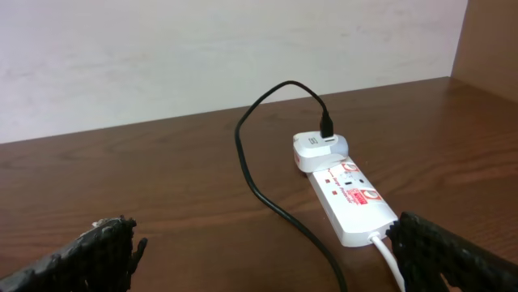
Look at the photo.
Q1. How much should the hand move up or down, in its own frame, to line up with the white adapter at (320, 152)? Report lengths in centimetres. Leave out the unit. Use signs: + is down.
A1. +7.8

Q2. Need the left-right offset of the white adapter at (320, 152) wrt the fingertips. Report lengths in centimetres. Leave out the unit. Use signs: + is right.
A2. +8.1

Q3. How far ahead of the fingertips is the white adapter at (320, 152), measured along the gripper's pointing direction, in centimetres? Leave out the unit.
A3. 23.2

